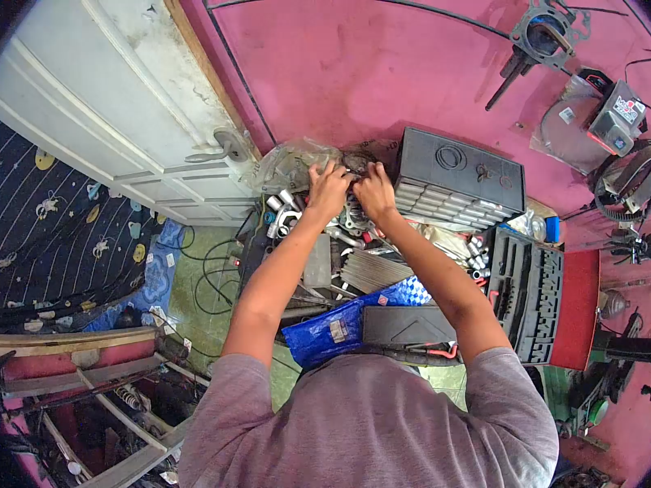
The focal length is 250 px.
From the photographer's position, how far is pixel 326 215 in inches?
19.87

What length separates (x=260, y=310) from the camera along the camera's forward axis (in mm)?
345

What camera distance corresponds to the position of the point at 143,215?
130.6 cm

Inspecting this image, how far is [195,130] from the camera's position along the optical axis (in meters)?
0.50

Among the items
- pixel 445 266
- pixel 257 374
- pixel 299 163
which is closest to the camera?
pixel 257 374

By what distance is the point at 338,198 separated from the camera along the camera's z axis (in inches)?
20.26

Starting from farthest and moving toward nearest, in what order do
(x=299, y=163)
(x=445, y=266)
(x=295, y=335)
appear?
(x=299, y=163)
(x=295, y=335)
(x=445, y=266)

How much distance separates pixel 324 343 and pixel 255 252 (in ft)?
0.94

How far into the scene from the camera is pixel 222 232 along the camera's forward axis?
149.6 centimetres

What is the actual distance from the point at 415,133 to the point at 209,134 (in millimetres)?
462

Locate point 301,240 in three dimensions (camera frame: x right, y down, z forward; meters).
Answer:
(-0.043, -0.005, 0.454)

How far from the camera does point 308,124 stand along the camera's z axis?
593mm

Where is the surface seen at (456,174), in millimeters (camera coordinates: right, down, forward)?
(260, -139, 438)

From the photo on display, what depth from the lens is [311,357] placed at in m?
0.55

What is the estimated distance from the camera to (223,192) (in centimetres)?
92.6

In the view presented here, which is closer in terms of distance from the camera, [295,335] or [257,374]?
[257,374]

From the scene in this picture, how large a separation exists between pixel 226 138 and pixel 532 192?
863 millimetres

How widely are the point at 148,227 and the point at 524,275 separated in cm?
201.2

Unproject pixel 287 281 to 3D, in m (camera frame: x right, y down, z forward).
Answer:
(-0.062, 0.061, 0.406)

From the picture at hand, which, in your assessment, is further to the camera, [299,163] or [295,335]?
[299,163]

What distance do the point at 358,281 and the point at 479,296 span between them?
12.39 inches

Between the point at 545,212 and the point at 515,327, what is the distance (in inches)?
14.95
